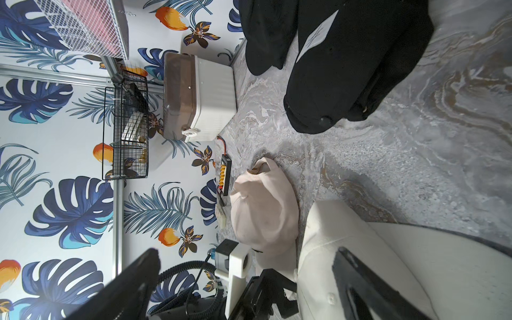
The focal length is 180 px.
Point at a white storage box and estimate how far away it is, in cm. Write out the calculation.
Position in the image: (200, 102)
Endpoints: (164, 96), (235, 98)
Apparent size = sqrt((235 - 164)^2 + (98 - 96)^2) = 71 px
Physical size ≈ 21.3 cm
Distance = focal length * physical size / apparent size = 180 * 21.3 / 71 = 54.0 cm
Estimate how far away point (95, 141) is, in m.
0.701
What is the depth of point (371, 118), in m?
0.221
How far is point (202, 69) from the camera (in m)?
0.553
